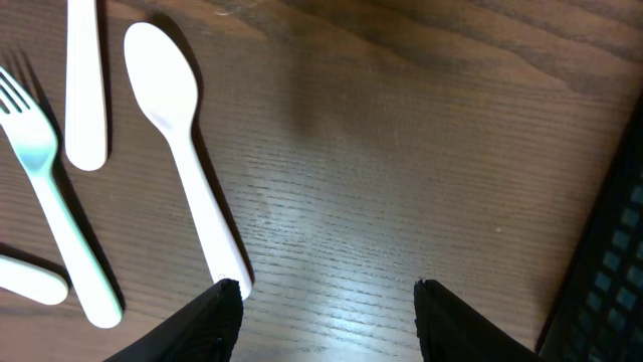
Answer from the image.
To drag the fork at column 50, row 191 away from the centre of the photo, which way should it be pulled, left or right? left
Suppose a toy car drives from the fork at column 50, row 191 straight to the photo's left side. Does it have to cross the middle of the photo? no
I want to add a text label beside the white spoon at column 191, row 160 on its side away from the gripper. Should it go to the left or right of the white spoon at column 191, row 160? left
